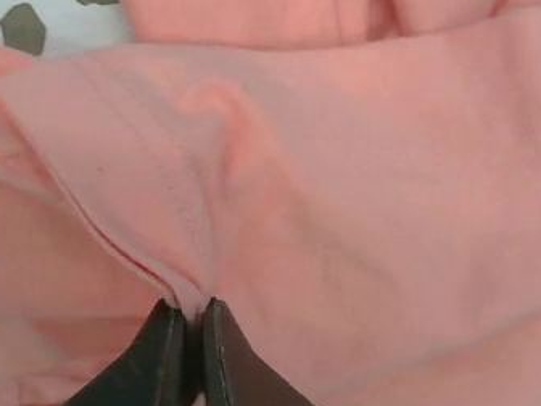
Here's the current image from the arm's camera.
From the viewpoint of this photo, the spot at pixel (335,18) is 21.1 centimeters away.
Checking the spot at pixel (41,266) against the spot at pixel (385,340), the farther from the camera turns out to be the spot at pixel (385,340).
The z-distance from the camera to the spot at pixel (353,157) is 18.0 centimeters.
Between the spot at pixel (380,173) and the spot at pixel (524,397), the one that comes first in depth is the spot at pixel (380,173).
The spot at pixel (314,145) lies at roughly 17.6 centimeters from the camera.
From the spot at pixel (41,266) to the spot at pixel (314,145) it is 7.9 centimeters.
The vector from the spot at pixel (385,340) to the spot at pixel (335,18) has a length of 10.3 centimeters.
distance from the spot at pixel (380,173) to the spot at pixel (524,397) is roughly 9.9 centimeters
